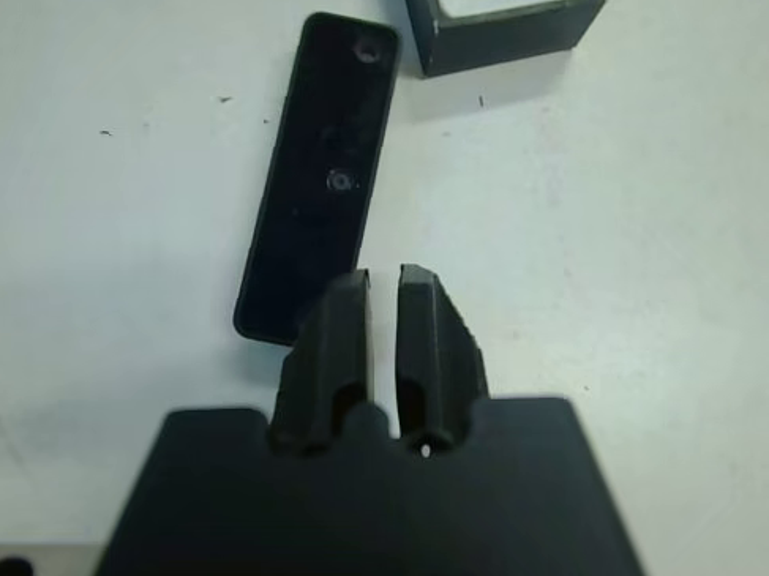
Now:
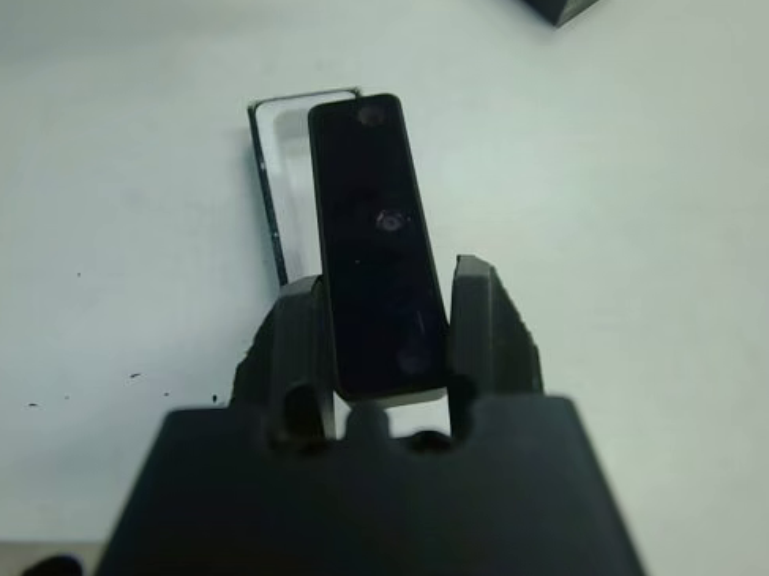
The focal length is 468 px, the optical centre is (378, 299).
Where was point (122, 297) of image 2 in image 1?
[194, 5]
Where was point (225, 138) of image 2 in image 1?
out of view
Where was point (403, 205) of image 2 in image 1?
moved
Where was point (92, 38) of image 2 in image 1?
out of view
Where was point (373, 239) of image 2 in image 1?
moved
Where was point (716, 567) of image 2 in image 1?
out of view
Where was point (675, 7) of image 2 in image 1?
out of view
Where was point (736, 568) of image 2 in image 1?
out of view
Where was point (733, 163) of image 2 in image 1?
out of view
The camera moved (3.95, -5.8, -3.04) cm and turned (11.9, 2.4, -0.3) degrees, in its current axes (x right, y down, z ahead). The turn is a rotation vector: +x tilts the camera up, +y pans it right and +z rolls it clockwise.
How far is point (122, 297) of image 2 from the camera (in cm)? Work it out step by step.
Match in image 1: (194, 5)
Lens distortion: small
With the camera's turn undone = (194, 5) rotated by (-11.9, -2.4, 0.3) degrees = (192, 122)
Shift in y = 122 − 297 = -175 px
Pixels from centre = 122 − 299 = -177 px
Depth = (focal length × move down − pixels from centre × move ahead) / shift = (468 × (-5.8) − (-177) × (-3.04)) / (-175) = (-2714.4 − 538.08) / (-175) = -3252.48 / (-175) = 18.6 cm
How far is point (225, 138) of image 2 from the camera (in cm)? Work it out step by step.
Match in image 1: out of view, so can't triangulate
Estimated depth ≈ 21.2 cm
